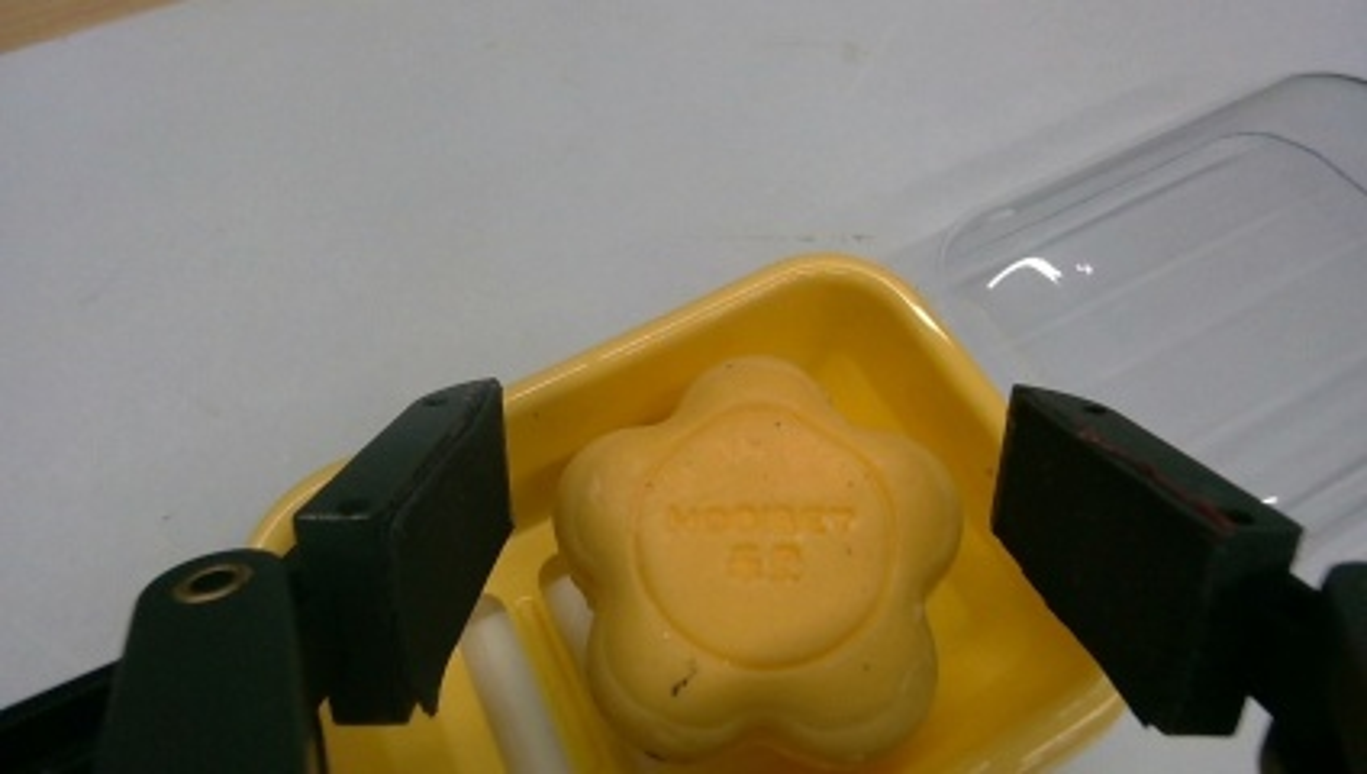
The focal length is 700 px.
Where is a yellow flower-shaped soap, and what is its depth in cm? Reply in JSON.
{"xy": [756, 520], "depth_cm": 10.2}
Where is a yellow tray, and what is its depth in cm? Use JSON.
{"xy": [823, 314], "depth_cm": 13.9}
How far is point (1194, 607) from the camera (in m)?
0.065
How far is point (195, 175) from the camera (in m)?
0.195
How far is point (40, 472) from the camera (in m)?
0.156
